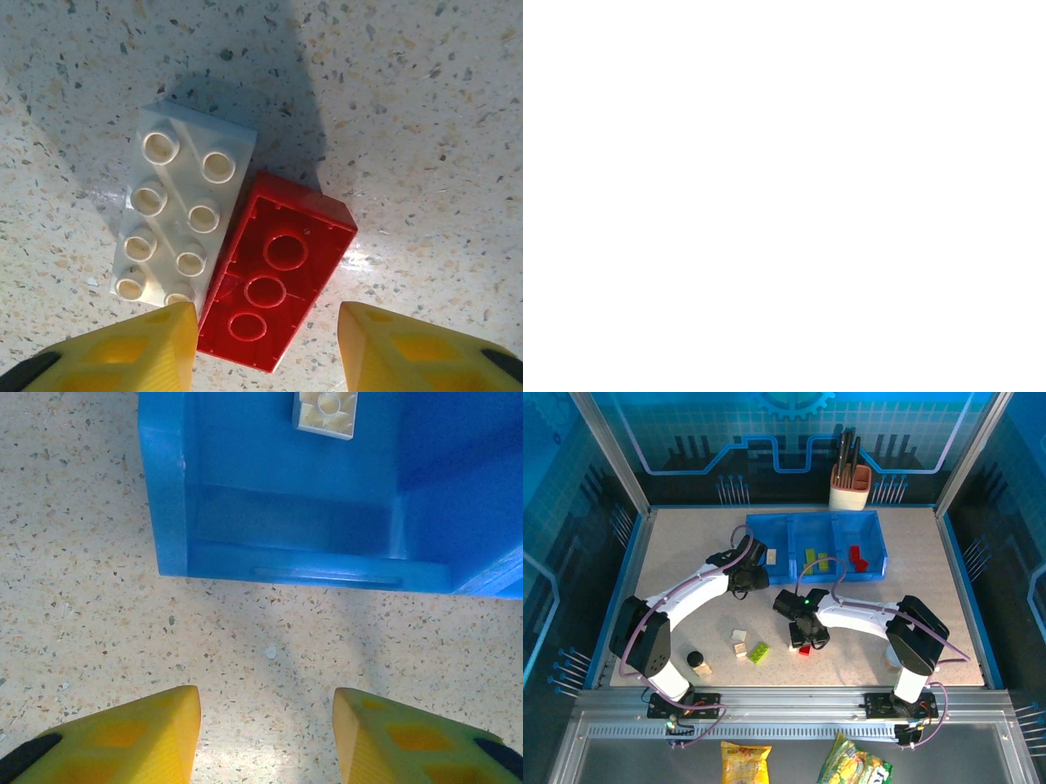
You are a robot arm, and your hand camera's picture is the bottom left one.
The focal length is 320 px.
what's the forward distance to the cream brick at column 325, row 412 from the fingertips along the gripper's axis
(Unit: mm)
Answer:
roughly 132 millimeters
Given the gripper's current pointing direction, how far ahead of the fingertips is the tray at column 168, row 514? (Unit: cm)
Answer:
roughly 3.8 centimeters
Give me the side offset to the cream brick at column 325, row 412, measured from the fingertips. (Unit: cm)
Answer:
right 3.2 centimeters
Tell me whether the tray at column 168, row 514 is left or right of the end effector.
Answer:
left
